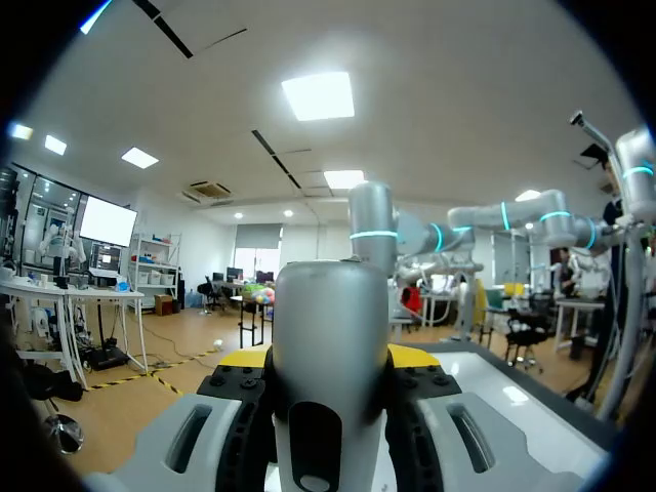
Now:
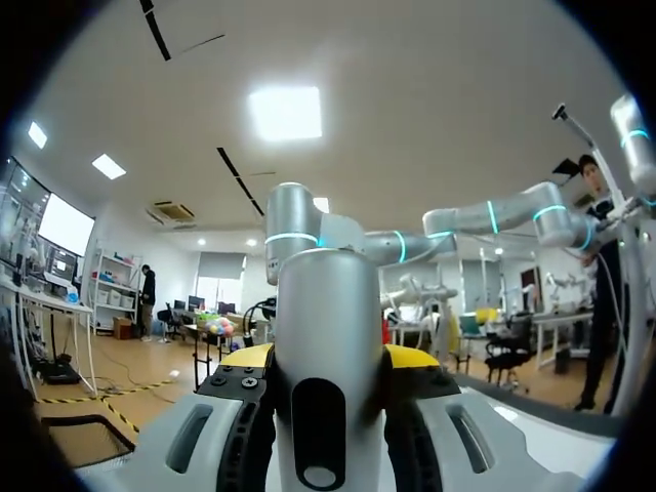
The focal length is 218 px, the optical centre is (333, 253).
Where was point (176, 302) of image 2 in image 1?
[215, 275]
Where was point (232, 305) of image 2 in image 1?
[270, 274]
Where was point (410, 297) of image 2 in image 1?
[440, 270]
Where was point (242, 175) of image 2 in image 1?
[278, 153]
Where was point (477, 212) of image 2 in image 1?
[492, 212]
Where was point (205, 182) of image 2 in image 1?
[241, 162]
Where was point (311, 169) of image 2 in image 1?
[345, 145]
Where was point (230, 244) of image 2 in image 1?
[267, 216]
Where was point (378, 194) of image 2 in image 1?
[411, 167]
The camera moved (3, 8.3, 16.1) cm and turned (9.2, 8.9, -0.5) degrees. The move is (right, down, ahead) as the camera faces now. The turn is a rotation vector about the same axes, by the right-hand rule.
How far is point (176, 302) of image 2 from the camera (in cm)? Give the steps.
Same point in image 1: (215, 275)
Lens distortion: too large to triangulate
Estimated depth ≈ 441.9 cm
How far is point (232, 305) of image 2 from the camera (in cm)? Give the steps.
Same point in image 1: (270, 274)
Lens distortion: too large to triangulate
Estimated depth ≈ 467.2 cm
